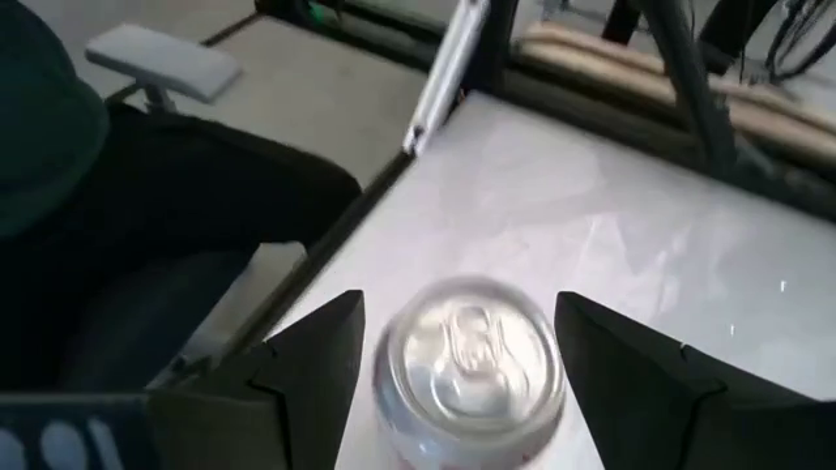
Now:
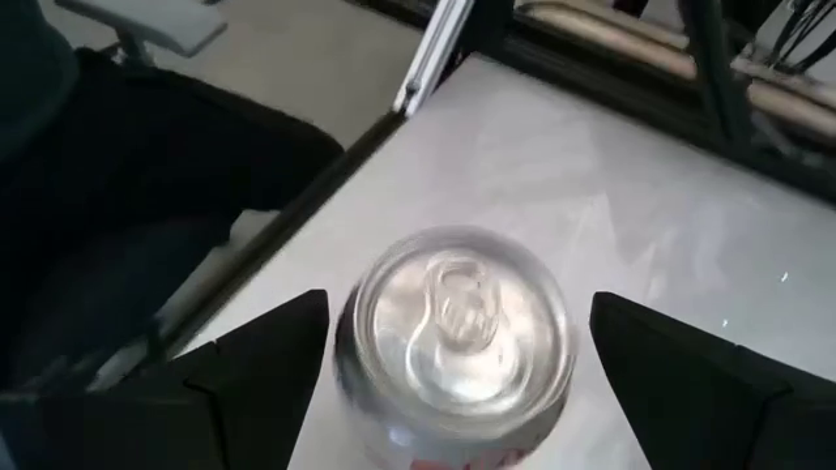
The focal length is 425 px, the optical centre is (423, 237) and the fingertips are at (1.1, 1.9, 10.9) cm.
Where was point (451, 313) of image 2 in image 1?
[464, 348]
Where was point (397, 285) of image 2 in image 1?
[421, 326]
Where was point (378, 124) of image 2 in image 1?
[389, 166]
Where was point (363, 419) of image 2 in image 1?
[398, 434]
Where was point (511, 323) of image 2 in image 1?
[513, 352]
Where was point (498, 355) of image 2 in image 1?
[504, 380]
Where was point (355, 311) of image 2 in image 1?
[389, 346]
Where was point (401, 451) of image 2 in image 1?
[430, 458]
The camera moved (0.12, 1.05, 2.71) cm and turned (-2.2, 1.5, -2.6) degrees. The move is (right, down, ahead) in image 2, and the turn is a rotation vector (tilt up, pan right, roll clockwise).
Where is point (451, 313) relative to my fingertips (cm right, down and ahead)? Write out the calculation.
Match in image 1: (464, 348)
Lens distortion: small
With the camera's turn undone = (464, 348) rotated by (2.2, -1.5, 2.6) degrees = (448, 332)
Shift in y = 332 - 313 = 19 px
Pixels from centre = 332 - 237 = 95 px
Depth = (focal length · move down - pixels from centre · move ahead) / shift = (425 · 1.05 - 95 · 2.71) / 19 = (446.25 - 257.45) / 19 = 188.8 / 19 = 9.9 cm
Right of the camera = (x - centre x) · depth / focal length = (451 - 423) · 9.9 / 425 = 0.7 cm
Down from the camera = (y - centre y) · depth / focal length = (313 - 237) · 9.9 / 425 = 1.8 cm
Offset = (right, down, depth) - fingertips = (0.7, 1.8, 9.9) - (1.1, 1.9, 10.9) = (-0.4, -0.1, -1.0) cm
Between the fingers? yes
